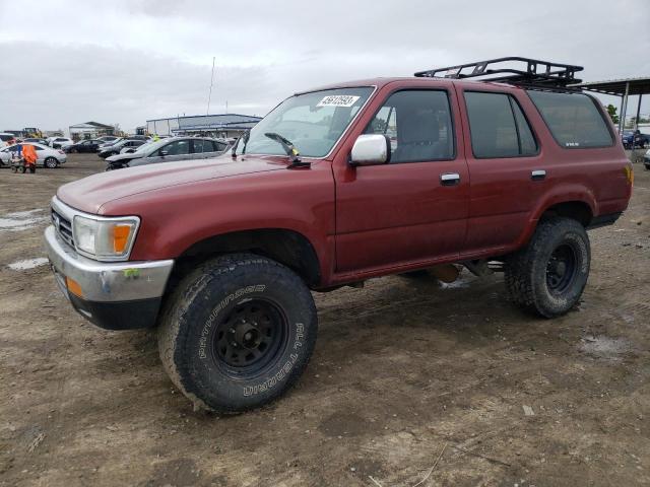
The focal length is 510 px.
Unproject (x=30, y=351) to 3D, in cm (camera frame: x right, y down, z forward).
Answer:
(-219, 81, 382)

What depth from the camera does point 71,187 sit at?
333cm

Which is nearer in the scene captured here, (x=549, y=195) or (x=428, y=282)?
(x=549, y=195)

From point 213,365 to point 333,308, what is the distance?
82.1 inches

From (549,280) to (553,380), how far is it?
1.44m

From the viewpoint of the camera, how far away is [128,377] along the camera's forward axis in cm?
344

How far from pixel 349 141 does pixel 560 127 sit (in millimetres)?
2239

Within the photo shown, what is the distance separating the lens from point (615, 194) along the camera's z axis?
15.6 feet

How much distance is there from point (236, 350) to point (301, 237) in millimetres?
776

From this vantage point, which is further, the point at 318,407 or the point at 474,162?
the point at 474,162

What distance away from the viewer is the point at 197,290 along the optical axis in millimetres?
2762

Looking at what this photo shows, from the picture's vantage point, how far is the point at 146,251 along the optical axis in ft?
8.56

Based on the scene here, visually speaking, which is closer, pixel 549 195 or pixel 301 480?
pixel 301 480

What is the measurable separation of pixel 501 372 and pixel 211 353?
1996mm

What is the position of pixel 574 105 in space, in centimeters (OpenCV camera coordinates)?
(226, -125, 464)

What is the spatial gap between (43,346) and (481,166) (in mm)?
3582

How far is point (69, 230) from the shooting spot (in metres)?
2.94

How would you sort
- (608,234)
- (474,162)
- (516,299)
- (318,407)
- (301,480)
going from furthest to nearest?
(608,234), (516,299), (474,162), (318,407), (301,480)

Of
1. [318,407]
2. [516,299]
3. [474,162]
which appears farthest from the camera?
[516,299]

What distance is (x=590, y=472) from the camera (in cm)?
250

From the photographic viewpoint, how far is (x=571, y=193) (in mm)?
4355

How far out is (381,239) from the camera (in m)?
3.39

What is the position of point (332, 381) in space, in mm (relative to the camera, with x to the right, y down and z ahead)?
(51, 922, 3406)
